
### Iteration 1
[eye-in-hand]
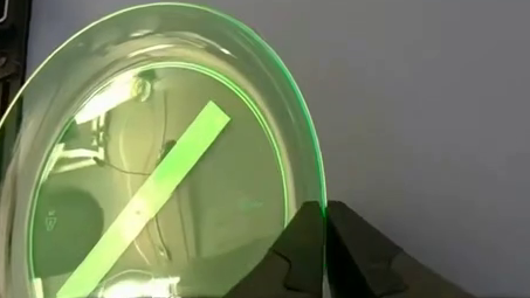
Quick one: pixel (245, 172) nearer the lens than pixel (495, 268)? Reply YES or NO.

NO

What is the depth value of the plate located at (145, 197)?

5.7 in


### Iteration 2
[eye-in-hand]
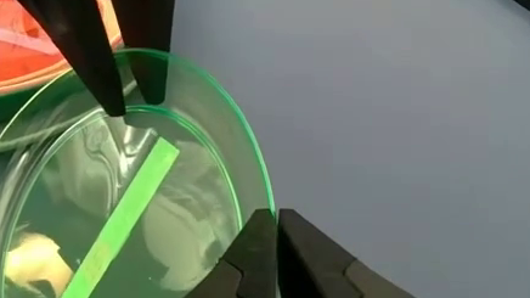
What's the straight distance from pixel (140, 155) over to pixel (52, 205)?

1.6 in

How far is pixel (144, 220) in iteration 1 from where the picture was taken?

5.6 in

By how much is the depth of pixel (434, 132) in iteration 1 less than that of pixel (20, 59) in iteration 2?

5.4 in

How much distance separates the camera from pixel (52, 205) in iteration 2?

5.8 in

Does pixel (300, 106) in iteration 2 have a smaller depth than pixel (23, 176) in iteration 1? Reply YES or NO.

NO

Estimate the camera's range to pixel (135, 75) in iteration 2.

5.8 in

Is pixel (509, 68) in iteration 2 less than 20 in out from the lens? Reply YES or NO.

YES

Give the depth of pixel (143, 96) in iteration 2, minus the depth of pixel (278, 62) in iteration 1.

0.8 in

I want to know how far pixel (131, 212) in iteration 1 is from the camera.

5.7 in

